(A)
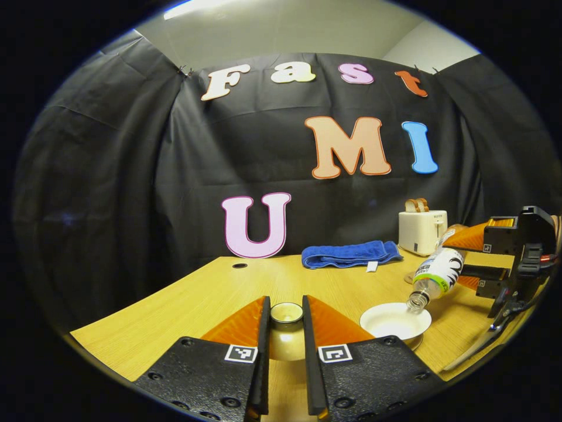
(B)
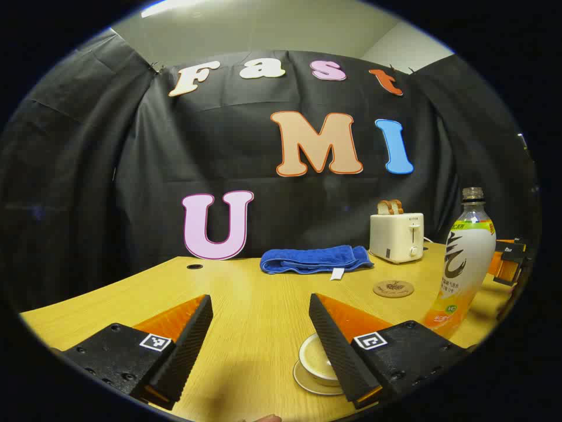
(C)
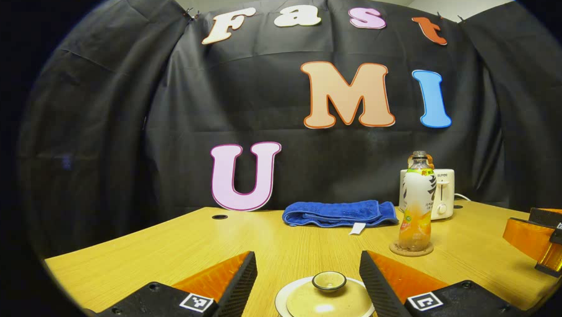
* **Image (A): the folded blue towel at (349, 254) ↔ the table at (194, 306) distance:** 49.6 centimetres
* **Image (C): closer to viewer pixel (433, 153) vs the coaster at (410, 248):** The coaster at (410, 248)
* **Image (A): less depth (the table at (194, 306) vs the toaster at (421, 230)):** The table
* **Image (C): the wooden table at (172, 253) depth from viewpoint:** 29.2 centimetres
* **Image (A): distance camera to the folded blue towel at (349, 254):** 58.4 centimetres
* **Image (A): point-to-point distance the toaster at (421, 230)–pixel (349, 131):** 53.6 centimetres
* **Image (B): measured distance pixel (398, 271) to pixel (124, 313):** 59.6 centimetres
